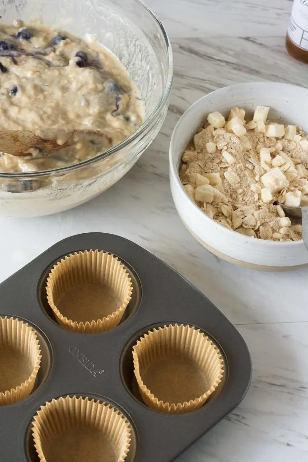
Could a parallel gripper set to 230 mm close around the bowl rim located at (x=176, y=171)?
yes
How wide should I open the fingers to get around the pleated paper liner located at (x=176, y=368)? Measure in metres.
approx. 0.068 m
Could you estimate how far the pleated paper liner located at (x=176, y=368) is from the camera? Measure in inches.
approx. 24.3 in
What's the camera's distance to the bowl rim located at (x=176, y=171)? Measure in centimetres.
approx. 65.9 cm
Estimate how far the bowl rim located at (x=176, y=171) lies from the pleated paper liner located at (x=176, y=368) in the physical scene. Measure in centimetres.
approx. 15.9 cm
